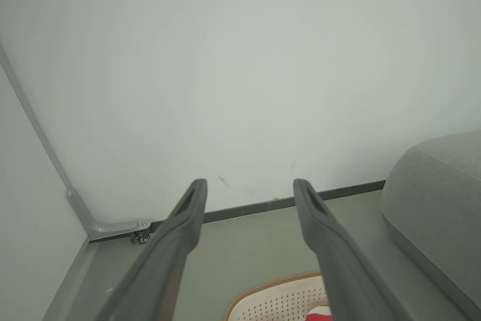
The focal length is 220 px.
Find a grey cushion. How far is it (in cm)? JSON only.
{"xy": [462, 193], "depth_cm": 43.9}
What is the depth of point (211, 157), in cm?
77.0
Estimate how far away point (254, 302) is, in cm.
46.2
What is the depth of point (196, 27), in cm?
58.9
